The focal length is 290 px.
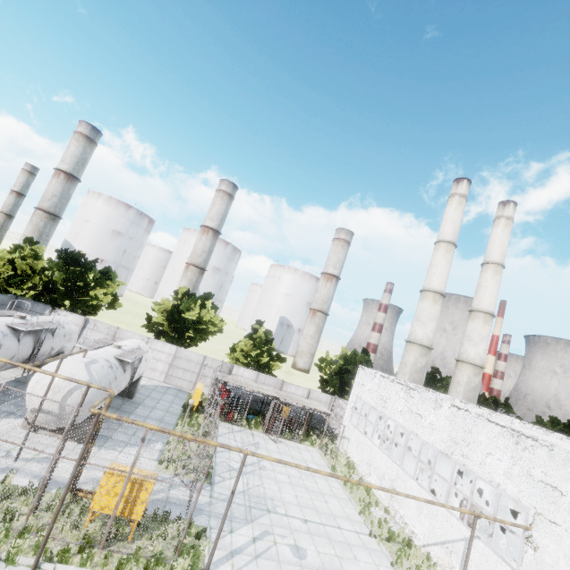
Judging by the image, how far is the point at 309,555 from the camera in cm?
1231

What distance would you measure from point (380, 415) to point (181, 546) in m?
23.3

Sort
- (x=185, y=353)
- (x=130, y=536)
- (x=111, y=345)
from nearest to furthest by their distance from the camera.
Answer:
(x=130, y=536) < (x=111, y=345) < (x=185, y=353)

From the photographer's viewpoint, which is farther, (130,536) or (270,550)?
(270,550)

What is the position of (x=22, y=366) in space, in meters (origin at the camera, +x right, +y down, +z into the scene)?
(-9.32, 2.91, 10.15)

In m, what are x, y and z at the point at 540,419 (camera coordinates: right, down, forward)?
(37.16, 19.58, 41.60)

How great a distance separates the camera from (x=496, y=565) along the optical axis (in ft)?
39.6

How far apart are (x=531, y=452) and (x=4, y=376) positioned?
29662mm

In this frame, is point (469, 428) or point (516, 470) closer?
point (516, 470)

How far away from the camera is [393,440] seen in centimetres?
2054

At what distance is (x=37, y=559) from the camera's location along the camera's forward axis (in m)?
8.12

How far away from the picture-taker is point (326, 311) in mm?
79371

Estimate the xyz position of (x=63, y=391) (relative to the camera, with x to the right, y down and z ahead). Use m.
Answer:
(-10.03, 4.85, 12.95)

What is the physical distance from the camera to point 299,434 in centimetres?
2502

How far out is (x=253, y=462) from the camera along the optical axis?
18.8 meters

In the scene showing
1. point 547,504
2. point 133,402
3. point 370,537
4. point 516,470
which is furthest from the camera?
point 133,402

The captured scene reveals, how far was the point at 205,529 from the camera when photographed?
1161cm

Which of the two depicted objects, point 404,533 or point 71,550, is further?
point 404,533

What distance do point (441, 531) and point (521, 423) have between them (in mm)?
25055

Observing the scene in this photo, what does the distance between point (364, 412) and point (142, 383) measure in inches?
841

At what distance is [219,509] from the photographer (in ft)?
43.5

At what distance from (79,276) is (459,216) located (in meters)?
41.1

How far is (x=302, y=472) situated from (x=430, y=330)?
2042 cm
